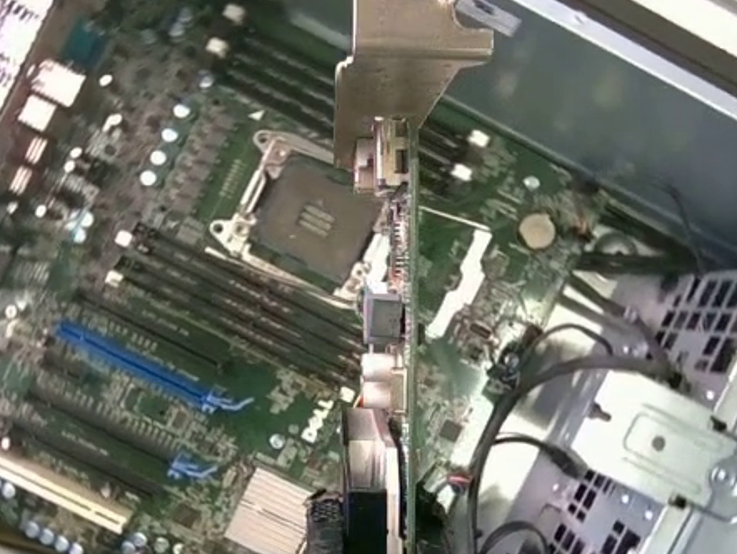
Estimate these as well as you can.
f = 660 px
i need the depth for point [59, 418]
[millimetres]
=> 356 mm.
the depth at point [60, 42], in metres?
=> 0.347 m.
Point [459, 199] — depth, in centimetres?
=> 37.5 cm.
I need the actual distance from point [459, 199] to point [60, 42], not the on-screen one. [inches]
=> 9.0 in.
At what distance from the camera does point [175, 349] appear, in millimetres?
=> 352 mm.
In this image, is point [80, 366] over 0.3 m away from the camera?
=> Yes.
